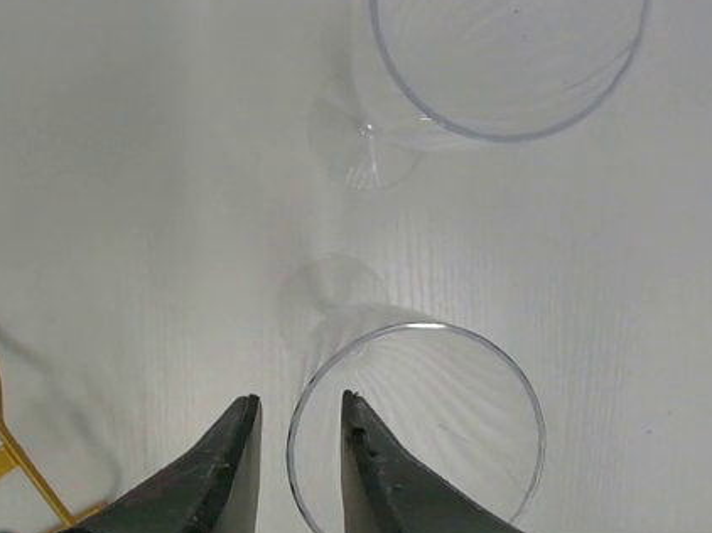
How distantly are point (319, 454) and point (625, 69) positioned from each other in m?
0.248

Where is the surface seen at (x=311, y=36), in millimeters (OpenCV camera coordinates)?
(-22, -110, 326)

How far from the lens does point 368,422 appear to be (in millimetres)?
123

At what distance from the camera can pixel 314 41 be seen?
32.6 centimetres

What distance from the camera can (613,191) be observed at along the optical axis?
0.348m

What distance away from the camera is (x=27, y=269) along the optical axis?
31.8 cm

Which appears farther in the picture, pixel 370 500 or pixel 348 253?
pixel 348 253

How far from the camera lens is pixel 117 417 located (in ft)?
1.077

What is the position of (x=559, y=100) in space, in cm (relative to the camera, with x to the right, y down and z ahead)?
(10.1, -8.2, 34.2)

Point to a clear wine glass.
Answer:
(427, 417)

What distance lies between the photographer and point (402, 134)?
33.5 cm

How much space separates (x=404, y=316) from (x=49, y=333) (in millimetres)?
180

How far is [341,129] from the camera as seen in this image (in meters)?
0.331

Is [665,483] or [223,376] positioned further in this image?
[665,483]

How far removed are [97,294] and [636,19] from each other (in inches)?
11.84

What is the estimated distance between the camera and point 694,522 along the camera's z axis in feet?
1.210

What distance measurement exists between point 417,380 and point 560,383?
0.253 feet

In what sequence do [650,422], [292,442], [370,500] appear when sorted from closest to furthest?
[370,500], [292,442], [650,422]
